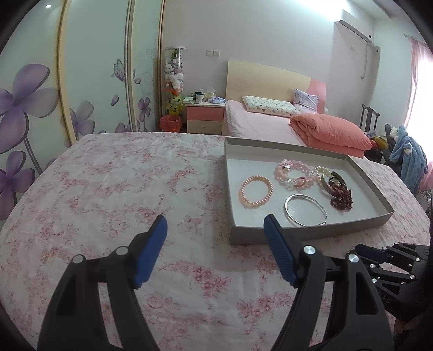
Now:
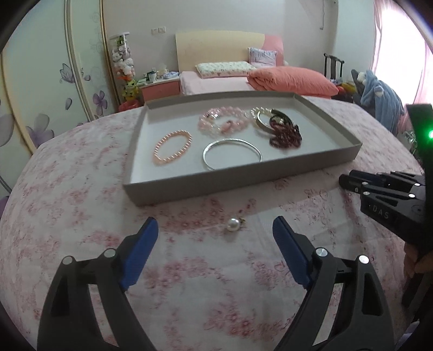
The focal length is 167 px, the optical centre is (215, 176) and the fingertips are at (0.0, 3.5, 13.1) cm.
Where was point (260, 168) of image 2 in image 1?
[329, 228]
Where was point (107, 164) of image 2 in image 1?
[187, 191]
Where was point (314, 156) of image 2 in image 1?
[364, 221]
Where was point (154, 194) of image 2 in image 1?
[254, 237]
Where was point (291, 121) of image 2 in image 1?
[345, 185]
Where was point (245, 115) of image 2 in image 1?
[312, 172]
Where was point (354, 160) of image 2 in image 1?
[385, 224]
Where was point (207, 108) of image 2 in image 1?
[280, 158]
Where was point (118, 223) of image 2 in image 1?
[209, 257]
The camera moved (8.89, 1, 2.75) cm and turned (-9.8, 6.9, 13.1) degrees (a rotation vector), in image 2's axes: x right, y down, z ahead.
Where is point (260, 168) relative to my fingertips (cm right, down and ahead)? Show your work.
Same point in image 1: (329, 228)
Lens distortion: too large to triangulate
Depth by eye ≈ 15.5 cm
Right of the camera = (x − centre x) × depth ÷ focal length = (260 − 215) × 15.5 ÷ 167 = 4.2 cm
Down from the camera = (y − centre y) × depth ÷ focal length = (168 − 176) × 15.5 ÷ 167 = -0.7 cm
From the fingertips = (right, down, depth) − fingertips = (4.2, -0.7, 15.5) − (0.0, 3.5, 13.1) = (4.2, -4.2, 2.4) cm
Between the fingers? no
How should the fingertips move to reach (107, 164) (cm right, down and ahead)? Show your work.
Same point in image 1: (187, 191)
Lens distortion: too large to triangulate
Depth by eye ≈ 20.5 cm
Right of the camera ≈ -15.8 cm
Down from the camera ≈ -1.7 cm
From the fingertips = (right, down, depth) − fingertips = (-15.8, -1.7, 20.5) − (0.0, 3.5, 13.1) = (-15.8, -5.2, 7.4) cm
Between the fingers? no
